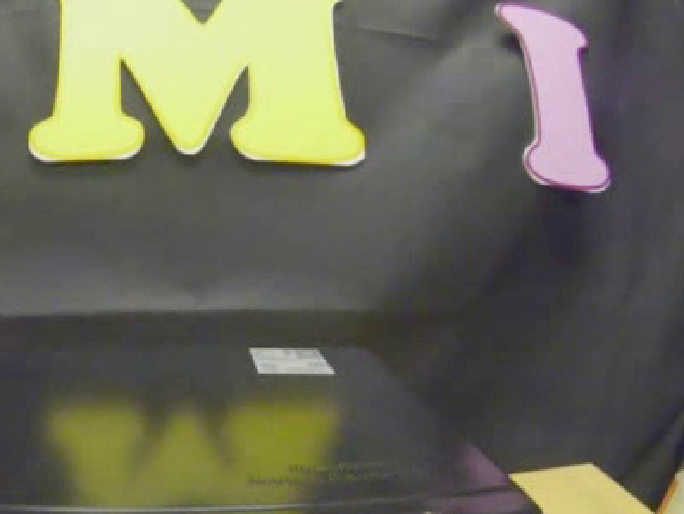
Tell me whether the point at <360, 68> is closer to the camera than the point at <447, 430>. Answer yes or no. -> no
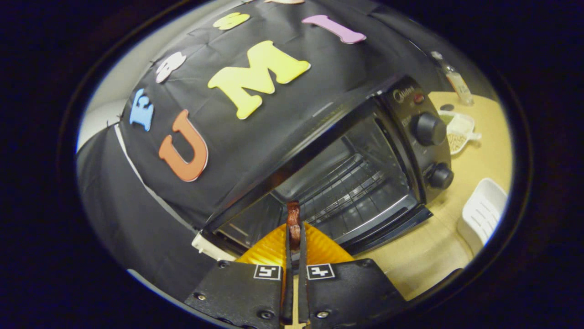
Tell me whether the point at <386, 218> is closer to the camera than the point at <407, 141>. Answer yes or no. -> no
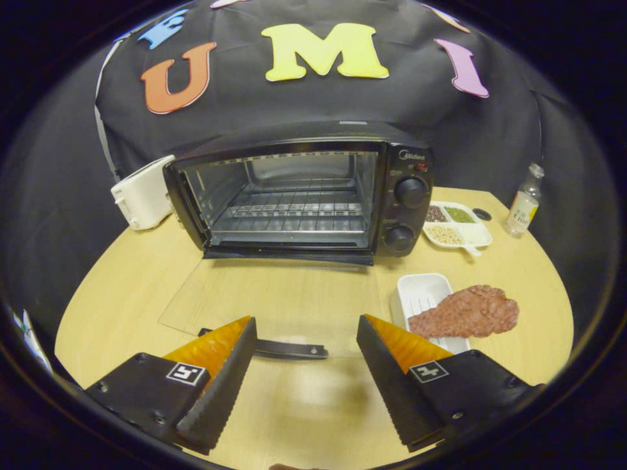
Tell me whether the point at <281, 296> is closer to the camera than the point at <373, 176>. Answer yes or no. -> no
